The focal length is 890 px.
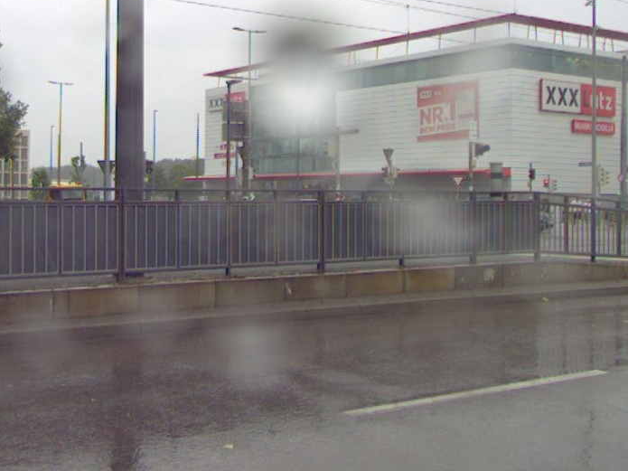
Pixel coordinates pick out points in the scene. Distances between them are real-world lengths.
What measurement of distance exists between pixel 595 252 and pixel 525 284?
340 centimetres

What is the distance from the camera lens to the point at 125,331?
835cm

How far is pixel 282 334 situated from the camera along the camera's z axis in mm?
10352

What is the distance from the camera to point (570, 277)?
13.7 metres

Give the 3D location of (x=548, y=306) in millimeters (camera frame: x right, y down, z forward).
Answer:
(3249, 964, 14057)

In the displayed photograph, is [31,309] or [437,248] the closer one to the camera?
[31,309]

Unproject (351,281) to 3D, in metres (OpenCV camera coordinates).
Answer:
(0.40, 0.54, 11.35)

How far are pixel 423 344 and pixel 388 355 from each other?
2.00 ft

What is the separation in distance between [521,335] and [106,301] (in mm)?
7209

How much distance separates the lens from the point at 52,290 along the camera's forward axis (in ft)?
27.5

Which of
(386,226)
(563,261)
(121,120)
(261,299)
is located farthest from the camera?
(563,261)

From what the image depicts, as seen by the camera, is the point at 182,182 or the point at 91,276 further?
the point at 182,182

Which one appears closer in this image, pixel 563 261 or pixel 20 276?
pixel 20 276

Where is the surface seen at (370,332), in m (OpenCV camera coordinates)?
(0.65, 1.14, 11.55)

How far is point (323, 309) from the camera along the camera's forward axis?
1035 cm

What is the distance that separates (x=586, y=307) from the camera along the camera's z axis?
14804 millimetres

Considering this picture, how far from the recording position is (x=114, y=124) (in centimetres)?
948

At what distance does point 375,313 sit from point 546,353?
4690 millimetres

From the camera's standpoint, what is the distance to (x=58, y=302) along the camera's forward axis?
8.45 meters

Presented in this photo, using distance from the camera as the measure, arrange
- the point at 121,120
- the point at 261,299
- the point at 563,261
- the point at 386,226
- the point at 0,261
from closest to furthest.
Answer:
1. the point at 0,261
2. the point at 121,120
3. the point at 261,299
4. the point at 386,226
5. the point at 563,261

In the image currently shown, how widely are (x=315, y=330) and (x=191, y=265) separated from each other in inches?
67.2

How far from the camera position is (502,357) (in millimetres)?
13488

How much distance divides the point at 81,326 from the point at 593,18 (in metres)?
49.5
